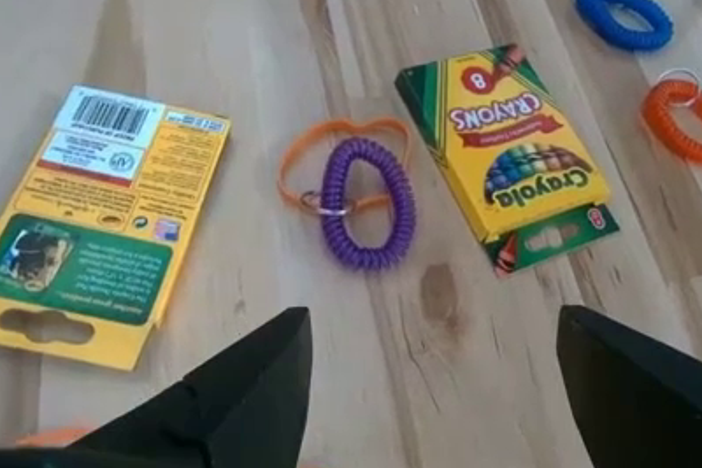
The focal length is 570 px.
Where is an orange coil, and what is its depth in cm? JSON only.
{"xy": [692, 121], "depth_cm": 31.4}
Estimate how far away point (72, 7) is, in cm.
27.8
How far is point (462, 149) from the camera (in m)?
0.268
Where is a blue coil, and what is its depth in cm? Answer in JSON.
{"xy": [625, 14], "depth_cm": 34.5}
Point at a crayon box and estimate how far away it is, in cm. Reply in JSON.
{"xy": [85, 225], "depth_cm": 22.0}
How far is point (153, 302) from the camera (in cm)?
21.2
